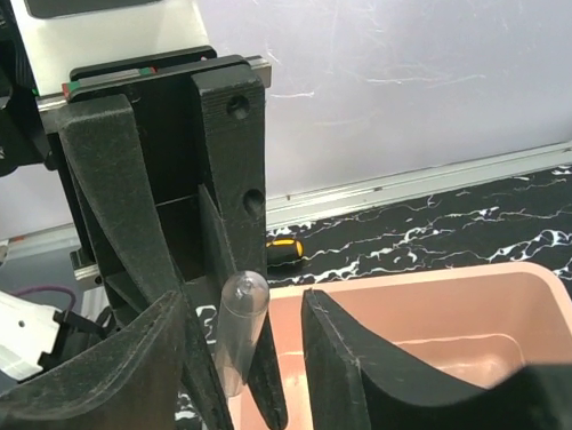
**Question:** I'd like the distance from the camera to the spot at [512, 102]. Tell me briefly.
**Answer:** From the lens, the spot at [512, 102] is about 73.8 centimeters away.

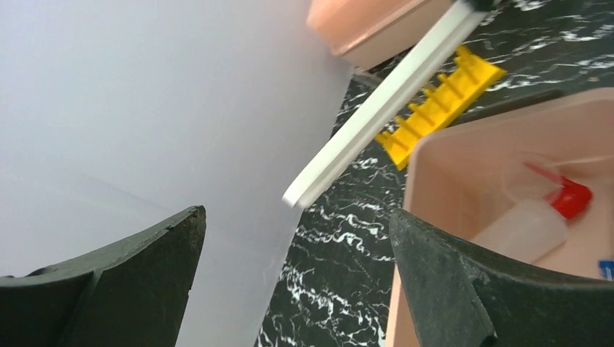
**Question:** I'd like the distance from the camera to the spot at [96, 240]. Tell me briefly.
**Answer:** From the lens, the spot at [96, 240] is about 58.7 centimeters away.

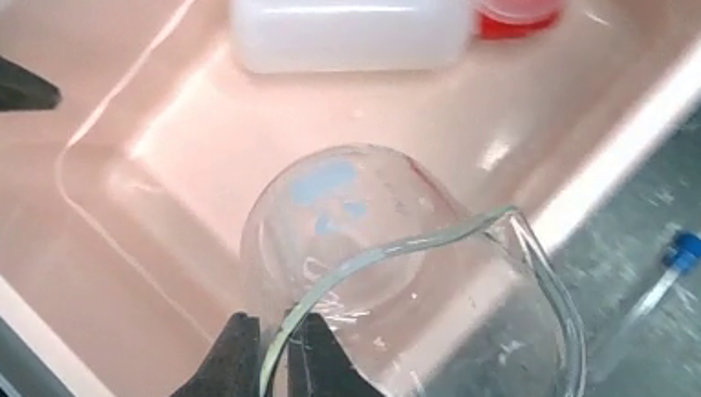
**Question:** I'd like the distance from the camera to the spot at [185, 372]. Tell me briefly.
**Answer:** From the lens, the spot at [185, 372] is about 33.0 centimeters away.

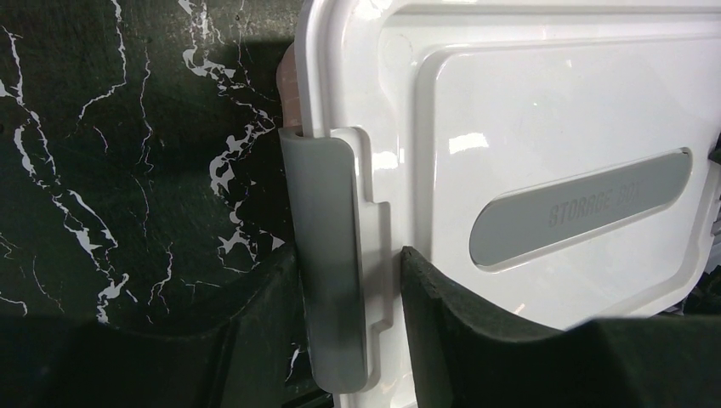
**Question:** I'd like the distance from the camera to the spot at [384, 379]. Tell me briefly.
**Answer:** From the lens, the spot at [384, 379] is about 15.4 centimeters away.

